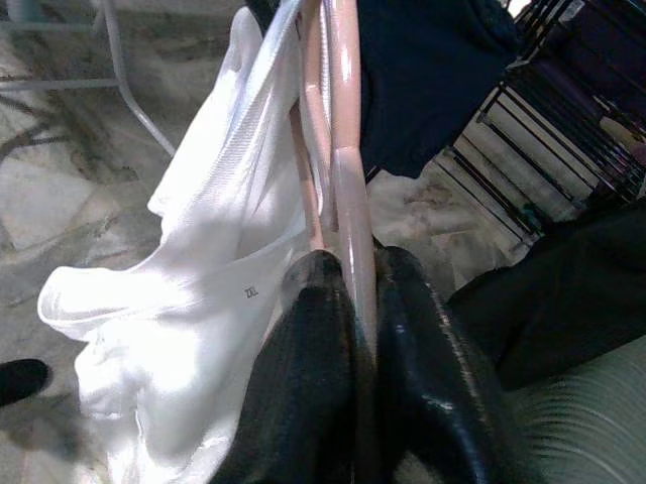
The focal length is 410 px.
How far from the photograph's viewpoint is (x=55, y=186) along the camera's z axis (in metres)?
0.91

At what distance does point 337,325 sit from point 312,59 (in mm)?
81

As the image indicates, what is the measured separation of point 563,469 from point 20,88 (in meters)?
1.29

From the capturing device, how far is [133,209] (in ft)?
3.12

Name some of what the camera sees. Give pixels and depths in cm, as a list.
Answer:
- pink bar [345, 151]: 9.1 cm

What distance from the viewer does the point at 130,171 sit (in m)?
1.00

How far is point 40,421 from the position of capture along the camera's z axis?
66.6cm

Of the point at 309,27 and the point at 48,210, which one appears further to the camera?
the point at 48,210

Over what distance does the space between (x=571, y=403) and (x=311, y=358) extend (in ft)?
2.52

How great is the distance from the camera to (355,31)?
92mm

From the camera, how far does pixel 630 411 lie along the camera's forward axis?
647 mm

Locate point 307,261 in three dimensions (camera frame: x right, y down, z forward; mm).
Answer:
(-3, 5, 84)

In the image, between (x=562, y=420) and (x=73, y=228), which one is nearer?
(x=562, y=420)

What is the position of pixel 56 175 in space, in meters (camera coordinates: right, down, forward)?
(-0.604, -0.133, 0.921)

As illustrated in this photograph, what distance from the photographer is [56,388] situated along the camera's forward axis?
0.70m

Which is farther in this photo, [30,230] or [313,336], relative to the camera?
[30,230]

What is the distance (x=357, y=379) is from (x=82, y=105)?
1233 mm

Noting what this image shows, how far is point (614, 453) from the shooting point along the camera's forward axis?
1.914 feet
